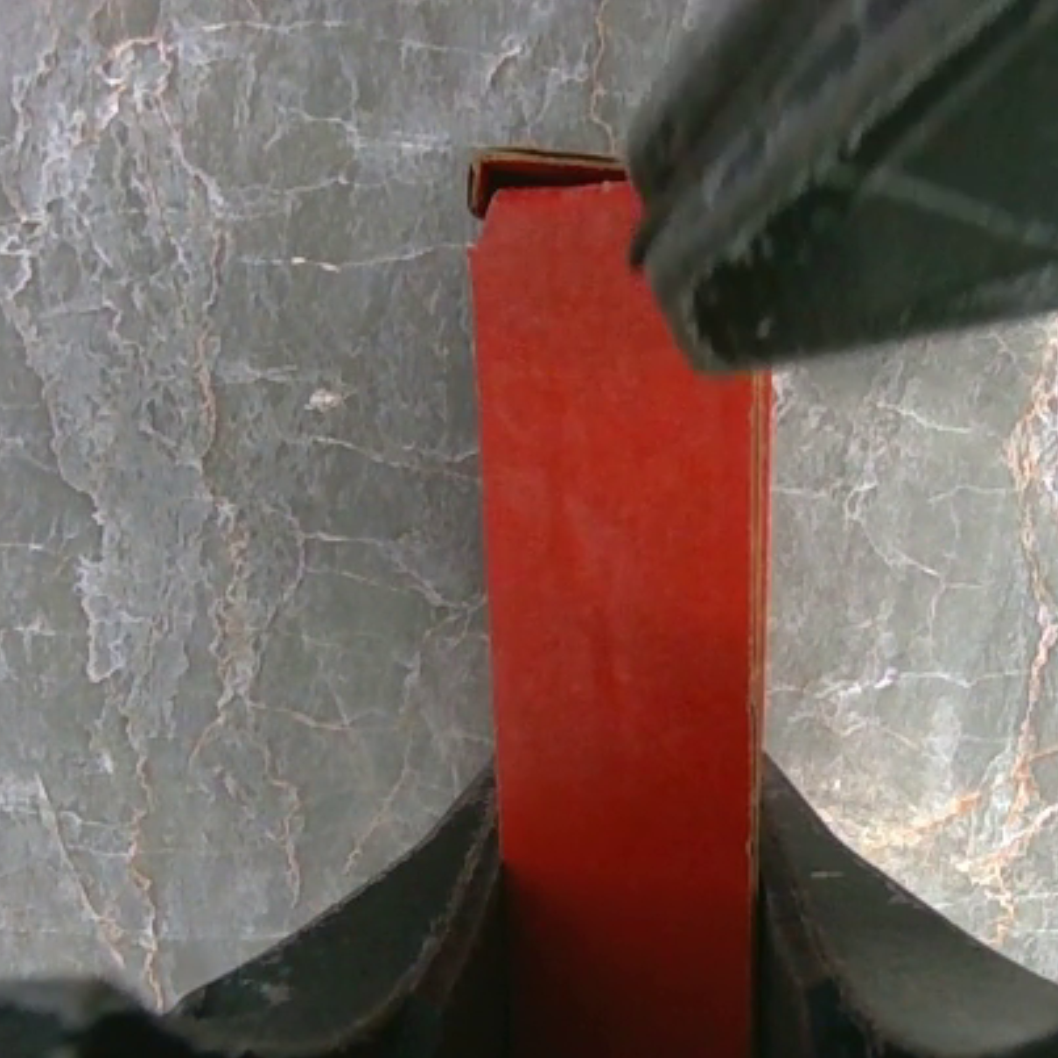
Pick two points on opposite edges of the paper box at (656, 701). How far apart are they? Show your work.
True size ≈ 2.3 cm
Endpoints: (491, 709), (761, 697)
Size in pixels = √((761 − 491)² + (709 − 697)²) = 270 px
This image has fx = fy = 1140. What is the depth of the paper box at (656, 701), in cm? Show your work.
Depth = focal length × true size / size in pixels = 1140 × 2.3 / 270 = 9.7 cm
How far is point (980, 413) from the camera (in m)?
0.172
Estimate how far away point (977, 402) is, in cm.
17.2
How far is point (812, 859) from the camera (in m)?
0.103
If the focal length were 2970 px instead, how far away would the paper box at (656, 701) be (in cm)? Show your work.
Depth = focal length × true size / size in pixels = 2970 × 2.3 / 270 = 25.3 cm
